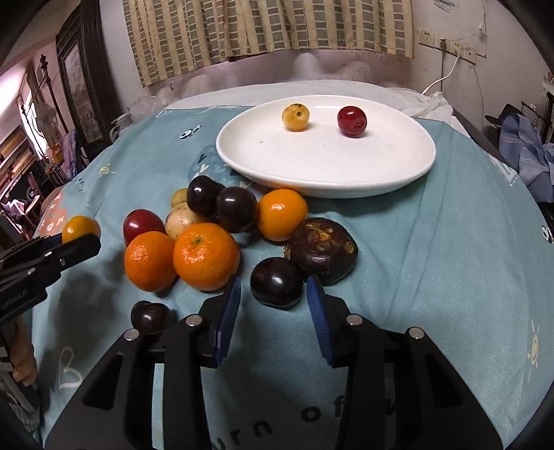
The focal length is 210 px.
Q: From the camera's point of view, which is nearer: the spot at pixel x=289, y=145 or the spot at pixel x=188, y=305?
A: The spot at pixel x=188, y=305.
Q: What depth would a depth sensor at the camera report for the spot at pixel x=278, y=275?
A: 0.115 m.
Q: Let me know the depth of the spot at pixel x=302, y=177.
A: 0.201 m.
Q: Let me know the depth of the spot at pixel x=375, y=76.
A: 0.734 m.
